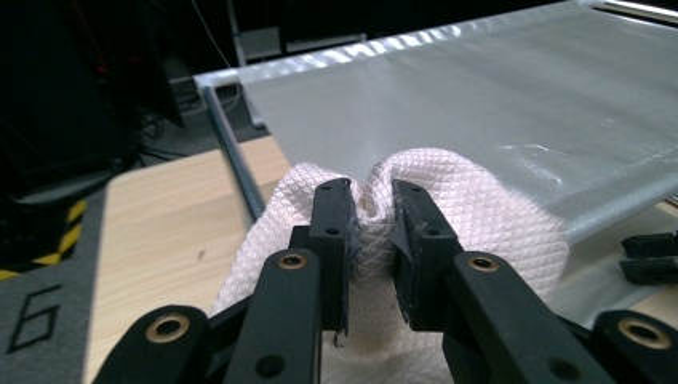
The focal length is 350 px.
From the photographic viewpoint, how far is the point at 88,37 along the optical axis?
1655 millimetres

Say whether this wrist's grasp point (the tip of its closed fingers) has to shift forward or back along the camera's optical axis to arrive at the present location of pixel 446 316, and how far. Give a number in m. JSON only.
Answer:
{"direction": "back", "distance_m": 0.035}

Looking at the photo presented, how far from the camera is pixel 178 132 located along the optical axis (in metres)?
1.889

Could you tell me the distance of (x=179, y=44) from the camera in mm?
1917

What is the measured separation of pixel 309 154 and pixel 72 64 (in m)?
1.577

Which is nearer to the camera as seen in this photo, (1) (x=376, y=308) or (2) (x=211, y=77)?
(1) (x=376, y=308)

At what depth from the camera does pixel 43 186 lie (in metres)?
1.476

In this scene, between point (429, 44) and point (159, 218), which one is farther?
point (159, 218)

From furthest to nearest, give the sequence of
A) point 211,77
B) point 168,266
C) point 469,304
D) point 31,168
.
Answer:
1. point 31,168
2. point 168,266
3. point 211,77
4. point 469,304

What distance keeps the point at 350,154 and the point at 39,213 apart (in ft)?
5.574

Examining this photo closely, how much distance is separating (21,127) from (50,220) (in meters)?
0.372

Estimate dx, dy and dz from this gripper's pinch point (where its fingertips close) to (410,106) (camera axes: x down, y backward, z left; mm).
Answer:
(-70, -139, -42)

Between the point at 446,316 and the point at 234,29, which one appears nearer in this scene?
the point at 446,316

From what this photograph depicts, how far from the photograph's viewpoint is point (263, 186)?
1.593 feet

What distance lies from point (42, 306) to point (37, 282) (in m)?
0.120

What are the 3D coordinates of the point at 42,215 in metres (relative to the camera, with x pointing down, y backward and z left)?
(0.092, -1.379, 1.189)

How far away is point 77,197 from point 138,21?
786 mm

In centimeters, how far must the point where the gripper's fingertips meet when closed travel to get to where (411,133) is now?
12.5

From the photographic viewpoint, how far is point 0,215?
1215 millimetres

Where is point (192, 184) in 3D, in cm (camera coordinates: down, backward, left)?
(-1.1, -49.9, 21.1)

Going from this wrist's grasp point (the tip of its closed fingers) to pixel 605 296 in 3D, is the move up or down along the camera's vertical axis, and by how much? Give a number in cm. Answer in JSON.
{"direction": "down", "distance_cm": 9.4}

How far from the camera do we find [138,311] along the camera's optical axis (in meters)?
0.345

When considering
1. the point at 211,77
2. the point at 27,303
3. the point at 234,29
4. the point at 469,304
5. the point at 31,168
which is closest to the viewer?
the point at 469,304

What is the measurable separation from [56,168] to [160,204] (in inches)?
54.50

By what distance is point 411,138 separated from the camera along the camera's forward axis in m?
0.219

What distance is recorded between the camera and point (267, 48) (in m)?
1.936

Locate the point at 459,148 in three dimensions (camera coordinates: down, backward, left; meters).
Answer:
(-0.027, -0.211, -0.073)
